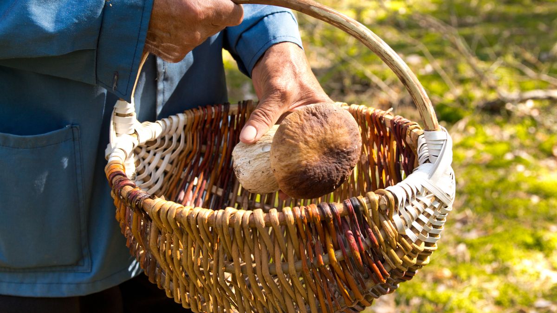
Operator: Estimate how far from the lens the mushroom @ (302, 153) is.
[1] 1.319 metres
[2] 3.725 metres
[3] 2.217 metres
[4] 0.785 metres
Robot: 4
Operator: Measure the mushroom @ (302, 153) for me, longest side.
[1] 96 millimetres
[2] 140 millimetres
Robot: 2
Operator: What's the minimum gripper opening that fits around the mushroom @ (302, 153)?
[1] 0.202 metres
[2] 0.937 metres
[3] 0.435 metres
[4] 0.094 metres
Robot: 4
